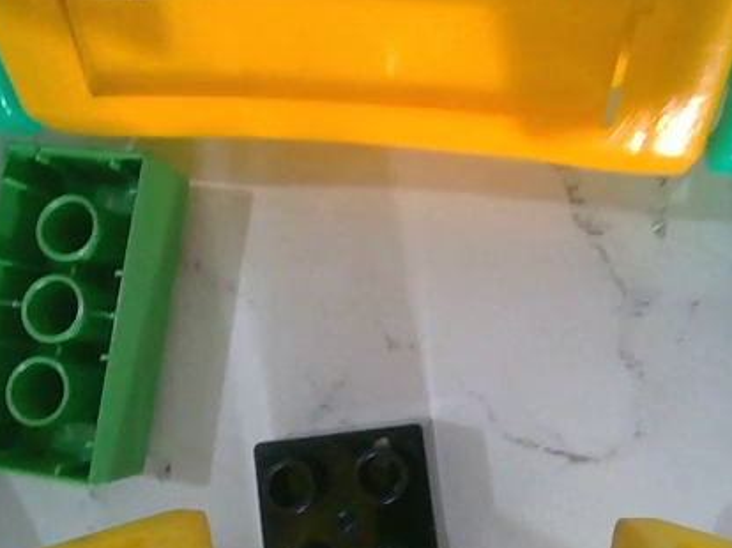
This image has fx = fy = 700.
Prompt: How far is the spot at pixel (195, 266) from me, looking through this camera?
Options: 0.16 meters | 0.22 meters
Response: 0.16 meters

Prompt: How far is the spot at pixel (716, 271) from me, looking through this camera?
Options: 0.07 meters | 0.02 meters | 0.04 meters | 0.14 meters
Response: 0.14 meters

Prompt: How far is the spot at pixel (255, 315) from me, looking through this camera?
Options: 0.15 meters | 0.08 meters
Response: 0.15 meters

Prompt: How far is the spot at pixel (708, 94) from me, looking through this camera?
Options: 0.10 meters | 0.05 meters
Response: 0.10 meters

Prompt: How far is the spot at pixel (481, 181) from me, looking through this camera?
Options: 0.15 meters | 0.32 meters | 0.71 meters
Response: 0.15 meters

Prompt: How far is the spot at pixel (472, 43) from me, looking through this camera?
Options: 0.06 meters | 0.11 meters | 0.03 meters
Response: 0.11 meters

Prompt: i need the depth for the spot at pixel (218, 412)
Options: 0.04 meters | 0.08 meters | 0.15 meters
Response: 0.15 meters

